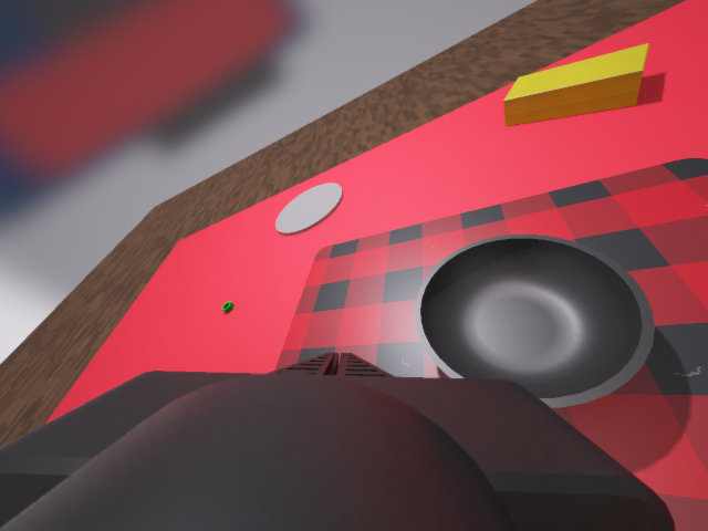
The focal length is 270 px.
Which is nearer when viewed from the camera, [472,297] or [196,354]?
[472,297]

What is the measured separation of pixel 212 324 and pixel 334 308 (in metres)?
0.13

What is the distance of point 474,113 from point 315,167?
2.57m

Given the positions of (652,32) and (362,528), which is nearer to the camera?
(362,528)

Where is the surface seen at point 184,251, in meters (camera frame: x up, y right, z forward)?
(0.022, -0.268, 0.428)

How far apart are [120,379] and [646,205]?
0.42 meters

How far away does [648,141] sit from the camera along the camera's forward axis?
179 mm

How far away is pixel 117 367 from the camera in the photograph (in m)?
0.28

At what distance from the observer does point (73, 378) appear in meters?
1.93

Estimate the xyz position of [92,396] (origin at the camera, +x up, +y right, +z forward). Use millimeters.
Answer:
(-127, -253, 262)

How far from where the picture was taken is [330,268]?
23.2cm

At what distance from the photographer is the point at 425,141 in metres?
0.32

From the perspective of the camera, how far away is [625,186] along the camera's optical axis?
0.16 metres

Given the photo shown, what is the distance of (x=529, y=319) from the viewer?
0.13 meters

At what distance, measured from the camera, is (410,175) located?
0.28 metres

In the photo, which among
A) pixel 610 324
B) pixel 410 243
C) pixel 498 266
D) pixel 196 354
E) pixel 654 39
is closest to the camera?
pixel 610 324

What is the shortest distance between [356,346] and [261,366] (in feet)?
0.25
